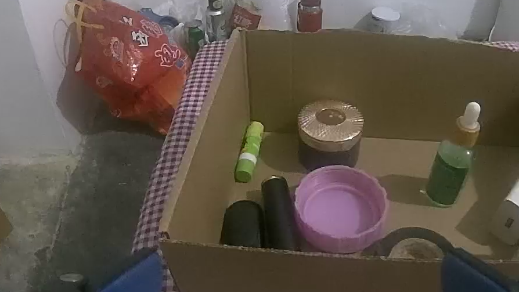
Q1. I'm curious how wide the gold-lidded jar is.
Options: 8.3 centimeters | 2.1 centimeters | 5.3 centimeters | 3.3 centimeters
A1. 5.3 centimeters

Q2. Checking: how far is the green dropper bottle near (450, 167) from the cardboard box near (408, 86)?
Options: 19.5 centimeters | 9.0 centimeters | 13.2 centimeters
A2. 9.0 centimeters

